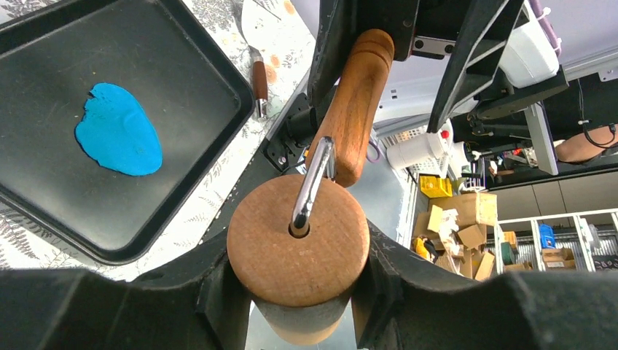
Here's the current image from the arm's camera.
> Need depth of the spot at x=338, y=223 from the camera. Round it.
about 0.09m
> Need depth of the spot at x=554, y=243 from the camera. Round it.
about 3.67m
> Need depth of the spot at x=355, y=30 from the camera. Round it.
about 0.21m
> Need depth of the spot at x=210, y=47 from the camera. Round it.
about 0.49m
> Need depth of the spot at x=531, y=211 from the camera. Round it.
about 4.48m
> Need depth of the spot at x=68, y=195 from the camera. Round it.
about 0.32m
